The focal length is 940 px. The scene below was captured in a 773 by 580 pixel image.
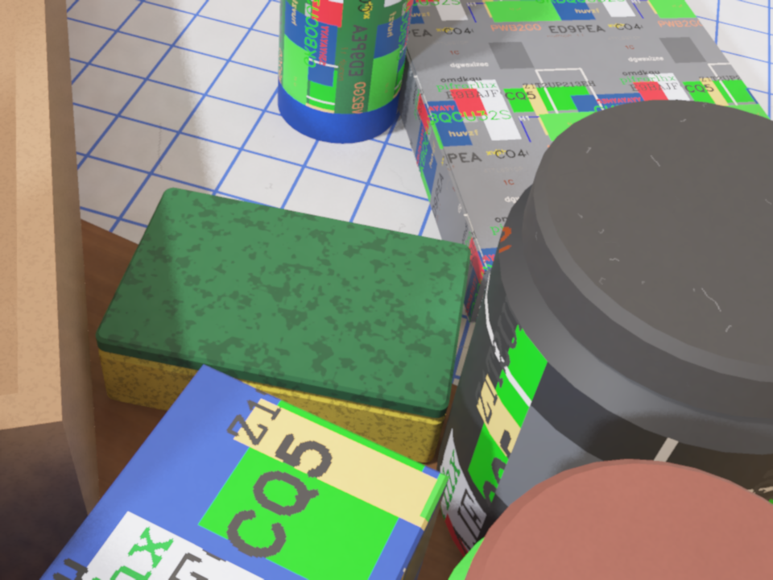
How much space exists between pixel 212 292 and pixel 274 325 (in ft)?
0.071

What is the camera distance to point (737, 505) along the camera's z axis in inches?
5.82

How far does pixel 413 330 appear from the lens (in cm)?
27.2

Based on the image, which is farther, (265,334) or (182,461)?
(265,334)

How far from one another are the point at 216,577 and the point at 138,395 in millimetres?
110

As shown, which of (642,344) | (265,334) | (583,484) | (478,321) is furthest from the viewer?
(265,334)

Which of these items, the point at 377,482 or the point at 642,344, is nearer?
the point at 642,344

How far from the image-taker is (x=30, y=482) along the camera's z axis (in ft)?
0.668

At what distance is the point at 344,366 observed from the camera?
0.261 meters

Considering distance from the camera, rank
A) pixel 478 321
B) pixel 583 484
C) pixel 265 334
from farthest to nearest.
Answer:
pixel 265 334 → pixel 478 321 → pixel 583 484

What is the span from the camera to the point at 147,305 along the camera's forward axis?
268 millimetres

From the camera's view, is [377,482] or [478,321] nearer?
[377,482]

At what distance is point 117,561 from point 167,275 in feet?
0.377

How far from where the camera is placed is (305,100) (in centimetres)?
35.9

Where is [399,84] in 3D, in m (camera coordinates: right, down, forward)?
(0.005, -0.081, 0.371)

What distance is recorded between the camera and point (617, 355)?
0.571 ft

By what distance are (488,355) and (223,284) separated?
0.321ft

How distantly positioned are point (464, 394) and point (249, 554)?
75 mm

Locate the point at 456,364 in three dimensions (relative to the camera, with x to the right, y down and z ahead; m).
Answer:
(0.023, 0.024, 0.305)

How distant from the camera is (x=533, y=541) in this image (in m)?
0.140

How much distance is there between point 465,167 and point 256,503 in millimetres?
174

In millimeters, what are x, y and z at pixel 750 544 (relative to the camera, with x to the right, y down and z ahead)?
(56, 39, 144)

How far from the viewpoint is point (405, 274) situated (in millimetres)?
287
